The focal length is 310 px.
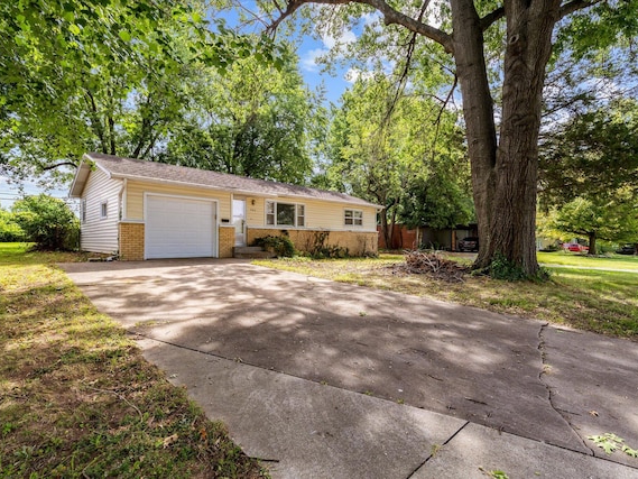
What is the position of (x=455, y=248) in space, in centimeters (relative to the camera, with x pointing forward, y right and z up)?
(2608, 1170, -75)

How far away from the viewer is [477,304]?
4725 mm

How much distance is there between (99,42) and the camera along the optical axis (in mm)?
3941

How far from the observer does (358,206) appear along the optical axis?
17.6 metres

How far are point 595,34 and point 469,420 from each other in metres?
9.92

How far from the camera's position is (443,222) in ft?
74.2

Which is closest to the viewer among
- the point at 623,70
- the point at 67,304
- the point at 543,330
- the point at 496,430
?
the point at 496,430

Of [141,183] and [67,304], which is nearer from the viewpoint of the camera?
[67,304]

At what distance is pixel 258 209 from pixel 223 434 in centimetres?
1258

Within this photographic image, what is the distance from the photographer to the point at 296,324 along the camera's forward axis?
142 inches

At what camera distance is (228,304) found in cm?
448

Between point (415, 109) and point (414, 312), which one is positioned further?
point (415, 109)

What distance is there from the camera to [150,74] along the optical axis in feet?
15.7

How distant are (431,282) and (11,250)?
17.4m

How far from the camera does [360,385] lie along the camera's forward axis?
87.6 inches

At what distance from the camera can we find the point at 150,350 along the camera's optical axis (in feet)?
9.10

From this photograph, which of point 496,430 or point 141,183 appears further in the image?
point 141,183

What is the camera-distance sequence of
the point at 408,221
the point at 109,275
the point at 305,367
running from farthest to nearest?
1. the point at 408,221
2. the point at 109,275
3. the point at 305,367

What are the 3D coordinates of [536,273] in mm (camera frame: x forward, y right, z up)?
(6682, 4808, -737)

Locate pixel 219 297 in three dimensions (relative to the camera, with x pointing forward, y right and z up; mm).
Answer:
(4914, -1536, -904)

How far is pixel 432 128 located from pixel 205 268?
9374mm

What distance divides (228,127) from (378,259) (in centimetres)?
1348

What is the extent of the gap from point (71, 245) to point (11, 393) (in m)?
15.0
